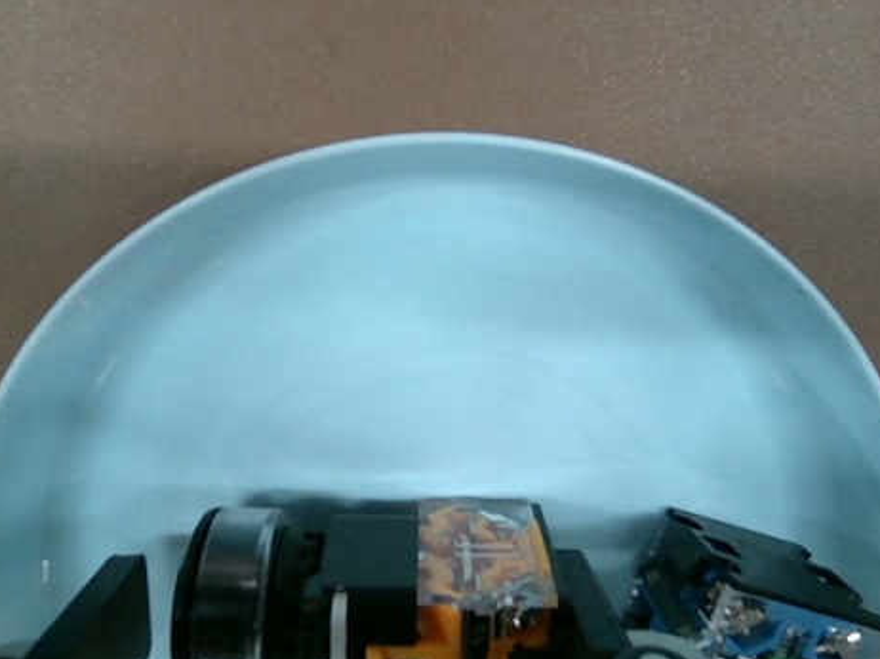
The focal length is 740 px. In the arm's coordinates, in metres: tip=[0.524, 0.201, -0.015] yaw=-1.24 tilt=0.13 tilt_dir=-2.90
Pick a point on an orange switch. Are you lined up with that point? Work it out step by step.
Orange switch: at (427, 616)
Going straight down, the gripper lands at: (350, 573)
Error right in the image ~ 0.016 m
Error up in the image ~ 0.018 m (measured in the arm's xy plane; from this camera angle, the point appears below the landing spot)
Image right, in the arm's axes = (cos(yaw), sin(yaw)) = (cos(-1.24), sin(-1.24)) = (0.325, -0.946)
Image up, in the arm's axes = (-sin(yaw), cos(yaw)) = (0.946, 0.325)
Move = error right * image right + error up * image up = 0.016 * (0.325, -0.946) + 0.018 * (0.946, 0.325) = (0.022, -0.009) m
Target = tip + move = (0.524, 0.201) + (0.022, -0.009) = (0.546, 0.192) m
Distance to move = sqrt(0.022**2 + (-0.009)**2) = 0.024 m
Lined up (within 0.02 m)? 0.024 >= 0.02, so no
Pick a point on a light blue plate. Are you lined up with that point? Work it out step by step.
Light blue plate: at (429, 303)
Going straight down, the gripper lands at: (350, 573)
Error right in the image ~ 0.017 m
Error up in the image ~ 0.063 m
Image right, in the arm's axes = (cos(yaw), sin(yaw)) = (cos(-1.24), sin(-1.24)) = (0.325, -0.946)
Image up, in the arm's axes = (-sin(yaw), cos(yaw)) = (0.946, 0.325)
Move = error right * image right + error up * image up = 0.017 * (0.325, -0.946) + 0.063 * (0.946, 0.325) = (0.065, 0.004) m
Target = tip + move = (0.524, 0.201) + (0.065, 0.004) = (0.589, 0.205) m
Distance to move = sqrt(0.065**2 + 0.004**2) = 0.065 m
Lined up (within 0.02 m)? 0.065 >= 0.02, so no
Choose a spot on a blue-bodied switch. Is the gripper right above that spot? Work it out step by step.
Blue-bodied switch: at (757, 608)
Going straight down, the gripper lands at: (350, 573)
Error right in the image ~ 0.075 m
Error up in the image ~ 0.012 m (measured in the arm's xy plane; from this camera angle, the point appears below the landing spot)
Image right, in the arm's axes = (cos(yaw), sin(yaw)) = (cos(-1.24), sin(-1.24)) = (0.325, -0.946)
Image up, in the arm's axes = (-sin(yaw), cos(yaw)) = (0.946, 0.325)
Move = error right * image right + error up * image up = 0.075 * (0.325, -0.946) + 0.012 * (0.946, 0.325) = (0.036, -0.067) m
Target = tip + move = (0.524, 0.201) + (0.036, -0.067) = (0.560, 0.134) m
Distance to move = sqrt(0.036**2 + (-0.067)**2) = 0.076 m
Lined up (within 0.02 m)? 0.076 >= 0.02, so no
